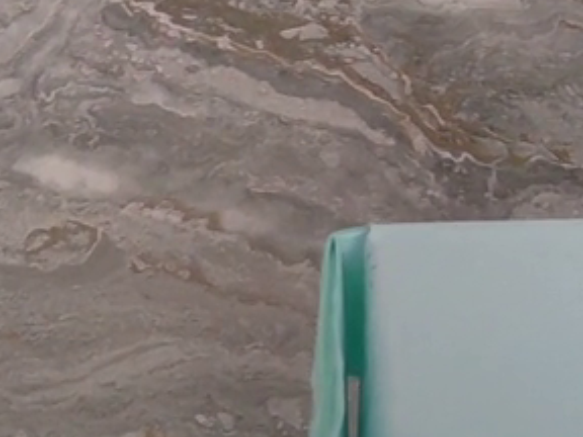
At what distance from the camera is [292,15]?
295 mm

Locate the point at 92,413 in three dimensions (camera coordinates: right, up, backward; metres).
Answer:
(-0.052, -0.051, -0.205)

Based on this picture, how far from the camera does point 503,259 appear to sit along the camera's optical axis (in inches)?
2.60

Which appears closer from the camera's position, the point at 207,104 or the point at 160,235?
the point at 160,235

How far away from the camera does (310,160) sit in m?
0.255

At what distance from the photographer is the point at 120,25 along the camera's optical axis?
0.292m

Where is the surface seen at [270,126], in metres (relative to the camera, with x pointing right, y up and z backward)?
(-0.006, 0.029, -0.264)

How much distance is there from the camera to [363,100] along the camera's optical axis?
0.271 metres

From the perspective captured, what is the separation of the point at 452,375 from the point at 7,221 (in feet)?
0.684

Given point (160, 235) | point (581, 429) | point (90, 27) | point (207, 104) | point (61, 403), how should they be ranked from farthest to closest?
point (90, 27)
point (207, 104)
point (160, 235)
point (61, 403)
point (581, 429)

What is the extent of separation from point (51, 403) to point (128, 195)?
6.9cm

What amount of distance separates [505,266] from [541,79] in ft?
0.748

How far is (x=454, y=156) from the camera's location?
0.256 metres

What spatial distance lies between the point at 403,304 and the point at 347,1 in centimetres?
25.2

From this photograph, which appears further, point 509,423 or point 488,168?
point 488,168

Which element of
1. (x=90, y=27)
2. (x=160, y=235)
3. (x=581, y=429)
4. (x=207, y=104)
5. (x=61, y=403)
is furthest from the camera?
(x=90, y=27)

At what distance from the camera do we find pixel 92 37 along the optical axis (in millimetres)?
288

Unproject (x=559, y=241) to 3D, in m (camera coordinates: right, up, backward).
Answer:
(0.023, -0.002, -0.067)

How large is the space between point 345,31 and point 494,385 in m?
0.248

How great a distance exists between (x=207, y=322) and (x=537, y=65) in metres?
0.149

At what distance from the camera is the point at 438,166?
0.254m

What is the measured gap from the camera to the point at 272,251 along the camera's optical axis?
23.5 cm

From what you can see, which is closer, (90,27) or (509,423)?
(509,423)
